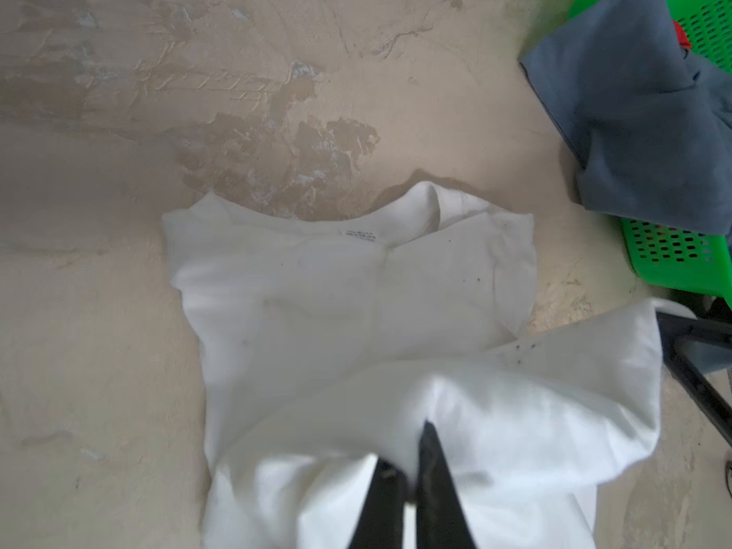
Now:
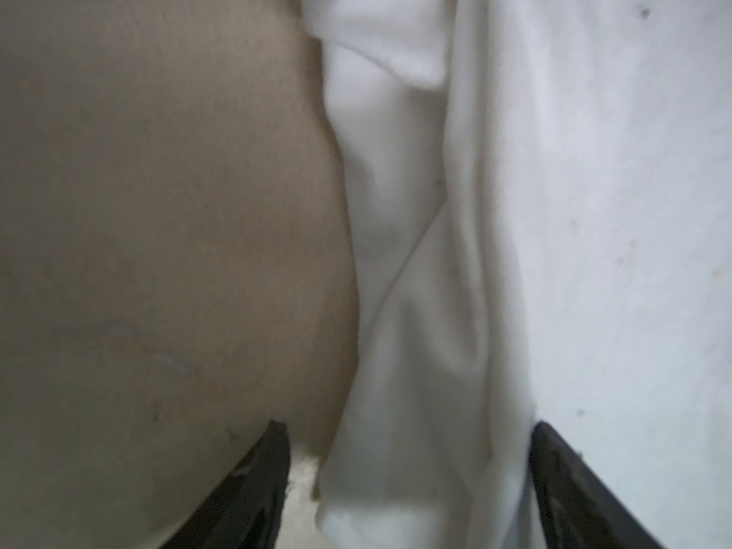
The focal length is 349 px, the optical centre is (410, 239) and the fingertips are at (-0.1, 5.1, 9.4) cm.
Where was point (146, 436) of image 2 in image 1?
[70, 497]
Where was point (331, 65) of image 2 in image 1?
[185, 296]
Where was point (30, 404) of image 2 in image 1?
[7, 483]
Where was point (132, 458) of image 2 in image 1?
[61, 511]
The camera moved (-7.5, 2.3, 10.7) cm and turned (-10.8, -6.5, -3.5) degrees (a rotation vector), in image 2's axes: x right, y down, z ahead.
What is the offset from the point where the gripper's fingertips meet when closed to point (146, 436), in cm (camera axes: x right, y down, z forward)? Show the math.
Same point in image 1: (70, 497)
Lens distortion: small, but non-square pixels can throw off triangulation
Estimated depth ≈ 8.6 cm
Right of the camera ≈ -6.5 cm
Down from the camera ≈ 4.5 cm
From the fingertips = (right, down, depth) − fingertips = (-6.5, 4.5, 8.6) − (-0.1, 5.1, 9.4) = (-6.4, -0.6, -0.8) cm
Is that point where the fingertips would close? no
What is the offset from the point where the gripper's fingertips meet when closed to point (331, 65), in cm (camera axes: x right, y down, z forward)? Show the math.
Same point in image 1: (185, 296)
Lens distortion: small, but non-square pixels can throw off triangulation
Estimated depth ≈ 8.5 cm
Right of the camera ≈ -1.9 cm
Down from the camera ≈ -4.0 cm
From the fingertips = (right, down, depth) − fingertips = (-1.9, -4.0, 8.5) − (-0.1, 5.1, 9.4) = (-1.8, -9.1, -0.9) cm
Is that point where the fingertips would close? no
